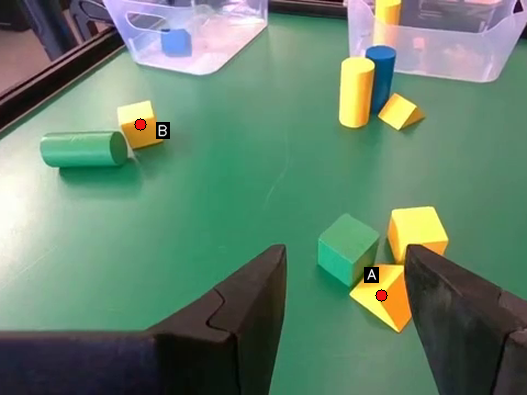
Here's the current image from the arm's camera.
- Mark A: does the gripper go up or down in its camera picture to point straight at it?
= down
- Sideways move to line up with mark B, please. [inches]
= left by 6.9
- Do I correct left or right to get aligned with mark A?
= right
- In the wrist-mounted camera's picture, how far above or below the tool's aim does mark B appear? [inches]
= up by 0.4
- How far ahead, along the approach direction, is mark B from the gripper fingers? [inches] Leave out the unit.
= 9.3
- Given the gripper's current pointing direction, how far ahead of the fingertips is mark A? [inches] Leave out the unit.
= 3.4
